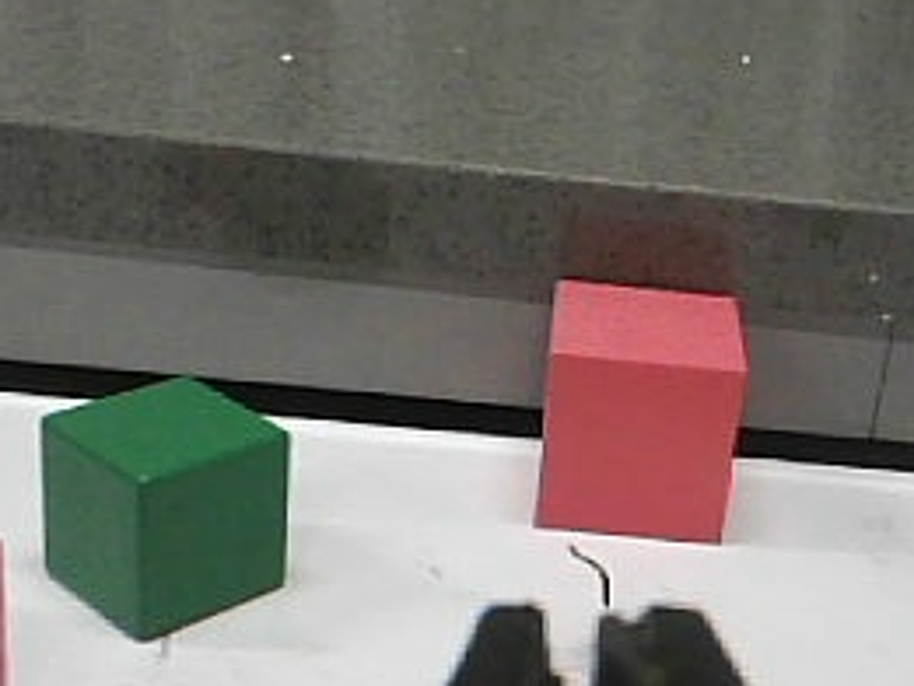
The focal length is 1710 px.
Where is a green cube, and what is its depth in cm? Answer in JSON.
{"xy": [162, 477], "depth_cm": 44.3}
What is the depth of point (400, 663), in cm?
46.0
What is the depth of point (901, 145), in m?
0.632
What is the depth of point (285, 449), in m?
0.470
